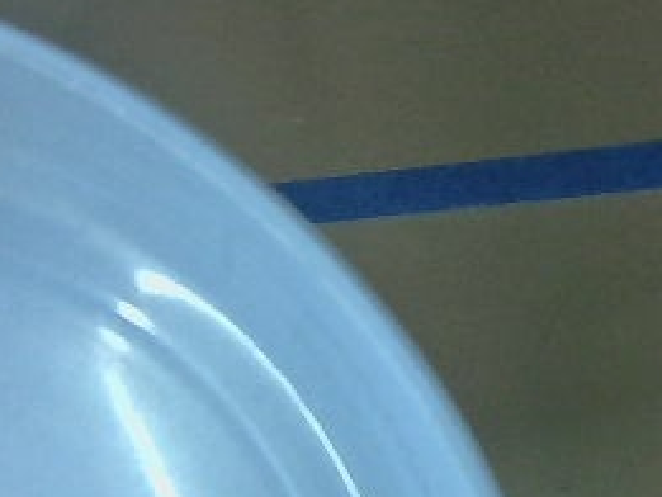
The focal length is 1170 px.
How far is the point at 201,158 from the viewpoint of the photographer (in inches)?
6.93

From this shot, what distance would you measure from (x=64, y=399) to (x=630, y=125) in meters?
0.121

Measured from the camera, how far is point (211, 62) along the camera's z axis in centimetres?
25.6

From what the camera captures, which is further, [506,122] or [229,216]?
[506,122]

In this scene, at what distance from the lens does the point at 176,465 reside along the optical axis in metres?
0.197

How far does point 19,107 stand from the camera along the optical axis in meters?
0.181

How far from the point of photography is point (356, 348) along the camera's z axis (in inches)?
6.75

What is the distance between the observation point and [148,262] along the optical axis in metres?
0.188

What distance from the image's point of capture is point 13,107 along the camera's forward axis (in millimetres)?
181

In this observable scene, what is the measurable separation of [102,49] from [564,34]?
99mm

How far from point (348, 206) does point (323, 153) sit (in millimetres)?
13

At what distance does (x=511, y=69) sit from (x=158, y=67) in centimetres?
7.6

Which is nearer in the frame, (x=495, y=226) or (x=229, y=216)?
(x=229, y=216)

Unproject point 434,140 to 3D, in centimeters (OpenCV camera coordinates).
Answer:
(2.2, -2.3, 24.7)

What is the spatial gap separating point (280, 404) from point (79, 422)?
0.035 metres

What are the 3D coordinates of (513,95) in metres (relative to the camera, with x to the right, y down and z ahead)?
(0.037, -0.031, 0.240)

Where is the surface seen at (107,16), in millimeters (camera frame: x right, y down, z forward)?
(-46, -48, 259)

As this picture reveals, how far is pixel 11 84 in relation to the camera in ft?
0.585

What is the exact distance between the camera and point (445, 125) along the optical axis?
0.246 m

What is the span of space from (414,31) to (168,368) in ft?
0.299
